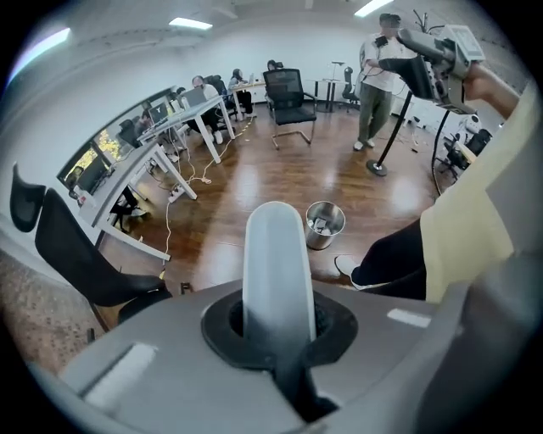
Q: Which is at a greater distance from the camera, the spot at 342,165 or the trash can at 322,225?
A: the spot at 342,165
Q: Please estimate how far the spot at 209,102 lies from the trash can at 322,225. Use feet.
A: 6.1 feet
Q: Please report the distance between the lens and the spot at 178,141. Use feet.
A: 6.3 feet
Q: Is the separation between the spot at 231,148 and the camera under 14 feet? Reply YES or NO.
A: YES
